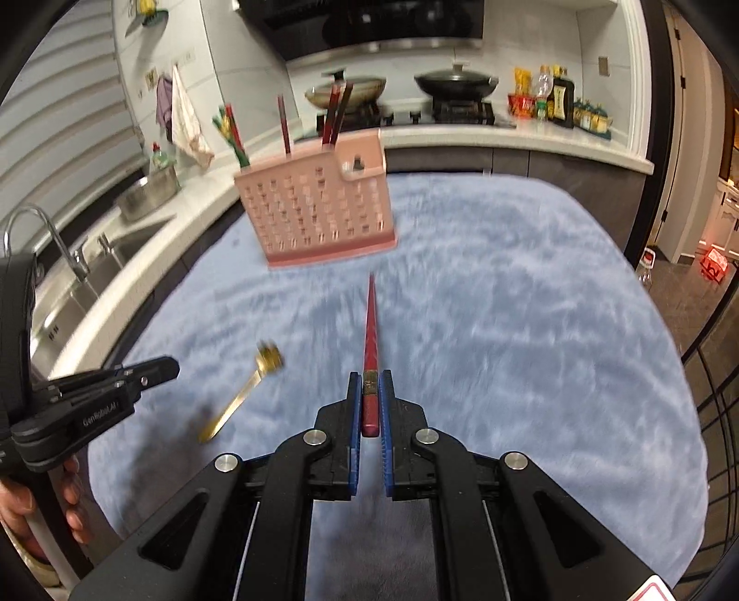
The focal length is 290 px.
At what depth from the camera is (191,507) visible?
0.045m

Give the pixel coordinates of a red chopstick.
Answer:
[371, 315]

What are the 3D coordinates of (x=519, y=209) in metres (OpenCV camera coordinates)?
(0.234, -0.160, 0.388)

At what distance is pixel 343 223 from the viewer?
0.341m

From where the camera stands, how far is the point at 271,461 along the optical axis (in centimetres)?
6.5

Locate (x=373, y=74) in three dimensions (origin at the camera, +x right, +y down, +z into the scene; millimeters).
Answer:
(10, -1099, 995)

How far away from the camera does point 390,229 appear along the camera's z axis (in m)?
0.356

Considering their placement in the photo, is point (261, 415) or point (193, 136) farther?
point (193, 136)

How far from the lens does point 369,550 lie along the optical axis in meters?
0.137

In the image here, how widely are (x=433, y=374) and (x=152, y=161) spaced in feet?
4.280

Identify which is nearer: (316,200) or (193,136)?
(316,200)

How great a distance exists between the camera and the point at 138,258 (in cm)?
44.0

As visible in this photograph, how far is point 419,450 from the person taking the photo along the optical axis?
7.2cm

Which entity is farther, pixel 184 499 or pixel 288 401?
pixel 288 401

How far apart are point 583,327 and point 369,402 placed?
22.9 cm

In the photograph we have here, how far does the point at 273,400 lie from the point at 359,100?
1038mm

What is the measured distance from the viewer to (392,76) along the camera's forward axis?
992 mm

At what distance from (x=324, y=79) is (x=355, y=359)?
1.412m
